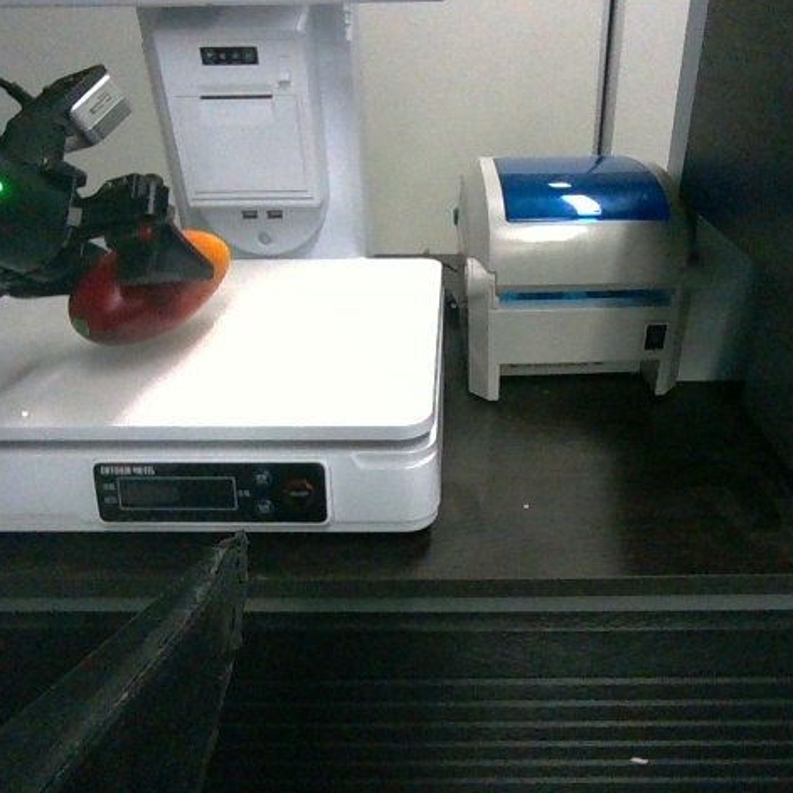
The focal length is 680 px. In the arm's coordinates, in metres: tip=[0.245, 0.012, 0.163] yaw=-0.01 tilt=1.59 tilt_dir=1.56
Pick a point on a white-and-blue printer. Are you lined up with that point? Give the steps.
White-and-blue printer: pixel (573, 241)
Spot straight below the gripper: below the picture
Offset right in the picture ≈ 0.075 m
Offset up in the picture ≈ 0.423 m
Picture right, in the arm's axes = (cos(yaw), sin(yaw)) = (cos(-0.01), sin(-0.01)) = (1.000, -0.010)
Picture up, in the arm's axes = (-sin(yaw), cos(yaw)) = (0.010, 1.000)
Move = offset right × picture right + offset up × picture up = 0.075 × (1.000, -0.010) + 0.423 × (0.010, 1.000) = (0.079, 0.422) m
New position = tip + move = (0.245, 0.012) + (0.079, 0.422) = (0.324, 0.434) m
Length of the move = √(0.079² + 0.422²) = 0.429 m
Lined up (within 0.02 m)? 0.429 ≥ 0.02, so no
